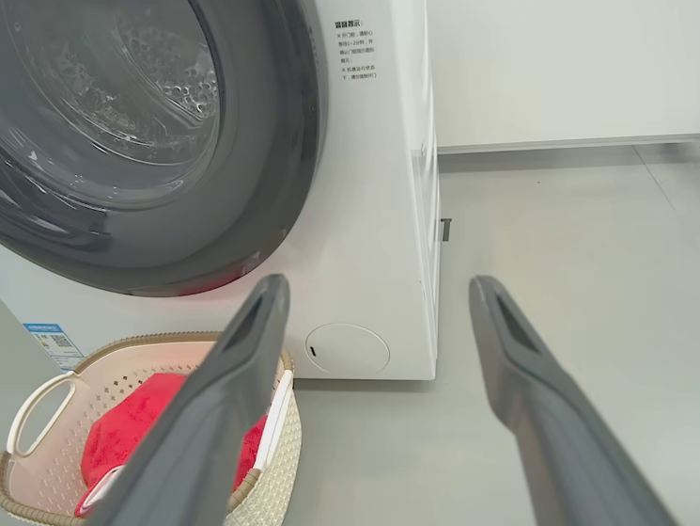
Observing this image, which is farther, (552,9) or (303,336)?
(552,9)

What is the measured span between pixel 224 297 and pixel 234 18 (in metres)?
0.307

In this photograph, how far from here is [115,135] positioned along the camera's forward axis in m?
0.469

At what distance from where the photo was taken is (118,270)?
0.479 m

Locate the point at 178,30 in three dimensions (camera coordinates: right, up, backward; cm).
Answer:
(-14.2, 19.2, -37.9)

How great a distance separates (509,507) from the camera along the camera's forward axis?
46.8 centimetres

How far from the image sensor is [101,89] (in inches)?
17.41

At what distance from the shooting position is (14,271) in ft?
1.852

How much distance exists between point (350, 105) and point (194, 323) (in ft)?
1.108

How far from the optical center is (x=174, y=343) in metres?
0.557

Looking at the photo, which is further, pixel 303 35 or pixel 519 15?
pixel 519 15

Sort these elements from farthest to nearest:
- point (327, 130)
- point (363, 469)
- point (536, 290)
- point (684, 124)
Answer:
point (684, 124)
point (536, 290)
point (363, 469)
point (327, 130)

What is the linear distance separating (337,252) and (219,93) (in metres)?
0.184

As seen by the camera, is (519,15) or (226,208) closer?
(226,208)

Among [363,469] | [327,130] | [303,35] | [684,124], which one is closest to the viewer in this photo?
[303,35]

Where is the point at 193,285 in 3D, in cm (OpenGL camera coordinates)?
(-15.7, -2.3, -47.1)

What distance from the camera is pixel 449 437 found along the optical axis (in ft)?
1.772

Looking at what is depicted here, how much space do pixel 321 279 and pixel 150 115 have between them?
0.232 meters

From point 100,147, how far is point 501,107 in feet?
2.420

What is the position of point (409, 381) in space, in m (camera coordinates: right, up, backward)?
(0.076, -0.154, -0.611)

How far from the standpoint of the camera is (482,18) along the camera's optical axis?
815 mm

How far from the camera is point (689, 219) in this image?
0.788 m

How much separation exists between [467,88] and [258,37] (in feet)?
2.265
